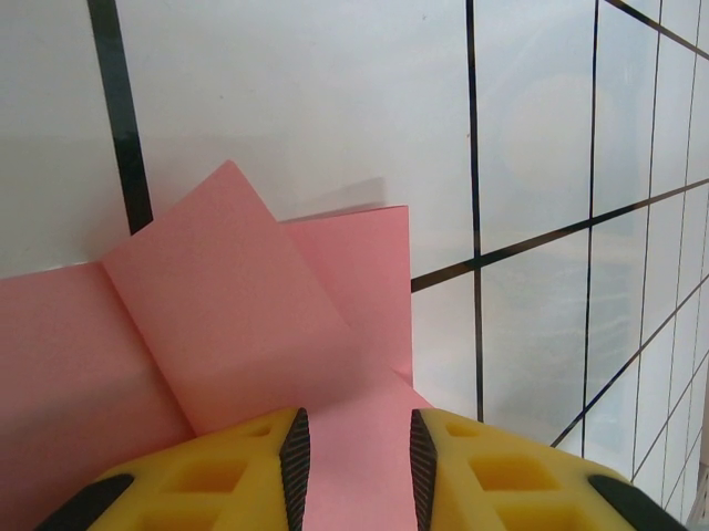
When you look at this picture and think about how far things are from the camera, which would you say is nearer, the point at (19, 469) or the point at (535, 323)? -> The point at (19, 469)
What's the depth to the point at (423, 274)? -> 4.9 inches
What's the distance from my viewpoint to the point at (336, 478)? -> 4.4 inches
